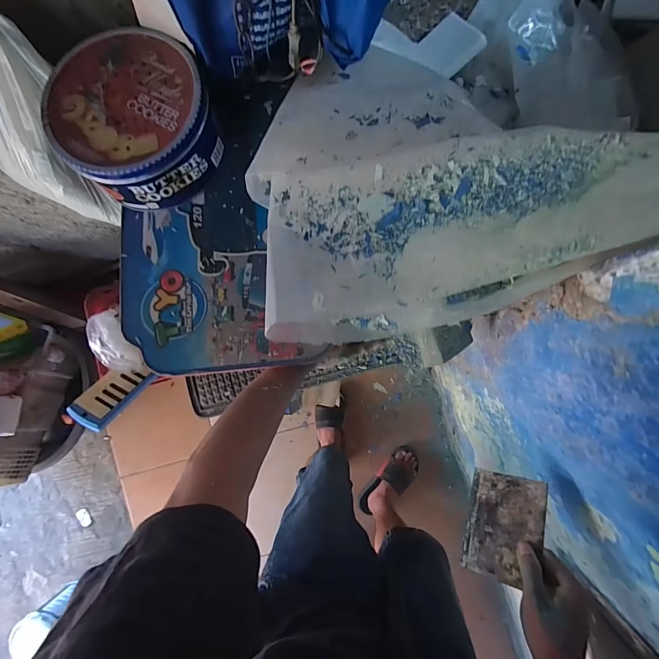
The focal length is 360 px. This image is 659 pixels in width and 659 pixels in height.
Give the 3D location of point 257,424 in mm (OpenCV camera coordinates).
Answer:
(-72, 96, 366)

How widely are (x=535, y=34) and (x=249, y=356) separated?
23.95 inches

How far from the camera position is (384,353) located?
0.556 m

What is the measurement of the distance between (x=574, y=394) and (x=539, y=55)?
0.489 m

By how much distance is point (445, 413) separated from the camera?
1224 mm

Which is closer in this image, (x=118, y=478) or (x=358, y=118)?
(x=358, y=118)

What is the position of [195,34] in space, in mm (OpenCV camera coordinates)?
(-141, -310, 382)

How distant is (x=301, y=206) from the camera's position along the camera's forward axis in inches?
13.81

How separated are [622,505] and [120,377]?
0.998 m

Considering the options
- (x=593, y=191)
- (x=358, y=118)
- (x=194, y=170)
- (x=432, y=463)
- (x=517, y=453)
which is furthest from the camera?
(x=432, y=463)

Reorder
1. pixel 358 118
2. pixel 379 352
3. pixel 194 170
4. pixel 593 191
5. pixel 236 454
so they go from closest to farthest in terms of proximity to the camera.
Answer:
pixel 593 191 < pixel 236 454 < pixel 358 118 < pixel 194 170 < pixel 379 352

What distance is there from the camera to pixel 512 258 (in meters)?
0.271

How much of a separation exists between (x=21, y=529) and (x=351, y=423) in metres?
1.386

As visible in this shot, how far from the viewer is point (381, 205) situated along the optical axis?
0.329m

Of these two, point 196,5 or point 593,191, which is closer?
point 593,191

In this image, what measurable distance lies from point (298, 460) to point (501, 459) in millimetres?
717

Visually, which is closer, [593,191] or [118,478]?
[593,191]

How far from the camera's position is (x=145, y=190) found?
44.1 centimetres

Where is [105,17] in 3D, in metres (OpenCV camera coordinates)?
(-0.298, -0.415, 0.483)

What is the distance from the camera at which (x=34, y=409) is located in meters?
1.048

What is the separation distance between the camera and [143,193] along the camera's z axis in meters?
0.447

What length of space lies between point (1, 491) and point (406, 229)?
1.860 m

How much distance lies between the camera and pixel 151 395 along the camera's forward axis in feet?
4.778
